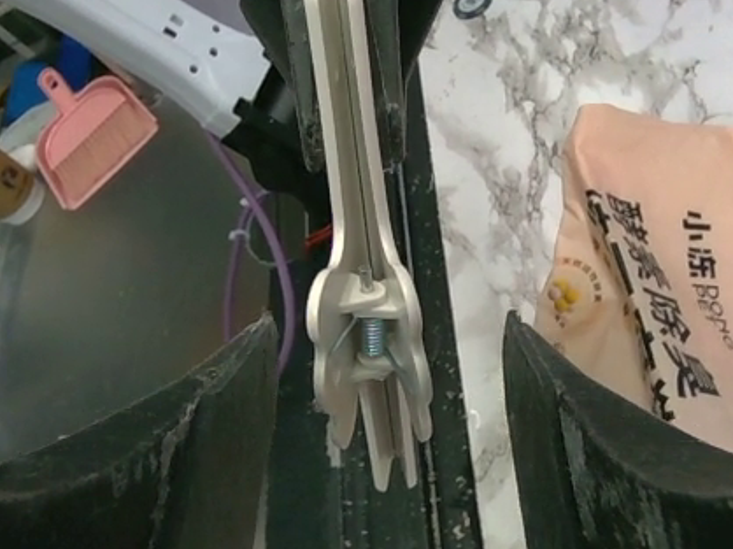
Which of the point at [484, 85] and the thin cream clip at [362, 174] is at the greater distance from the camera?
the point at [484, 85]

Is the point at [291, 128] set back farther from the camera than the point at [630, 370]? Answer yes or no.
yes

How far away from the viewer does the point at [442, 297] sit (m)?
0.517 meters

